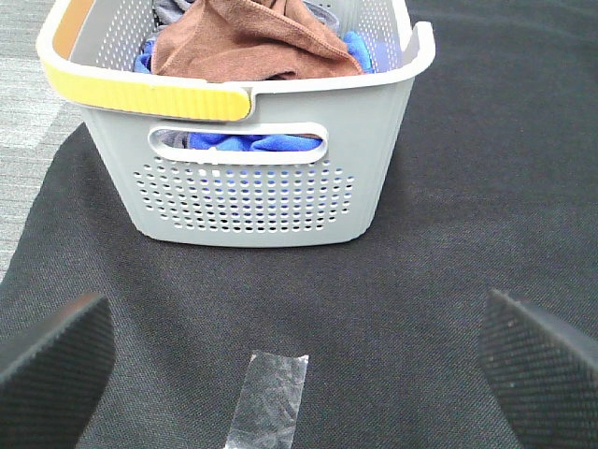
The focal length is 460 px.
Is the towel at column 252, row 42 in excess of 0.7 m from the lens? No.
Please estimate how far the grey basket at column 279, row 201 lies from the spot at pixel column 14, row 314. 0.235 m.
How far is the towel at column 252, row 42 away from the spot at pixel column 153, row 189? 0.195 m.
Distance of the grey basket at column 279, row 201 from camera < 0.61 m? Yes.
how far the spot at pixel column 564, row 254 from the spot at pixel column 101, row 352 0.431 m.
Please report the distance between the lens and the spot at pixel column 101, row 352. 0.113 m.
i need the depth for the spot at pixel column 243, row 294 0.398 m.
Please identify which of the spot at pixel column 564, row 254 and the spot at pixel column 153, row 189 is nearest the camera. The spot at pixel column 153, row 189.
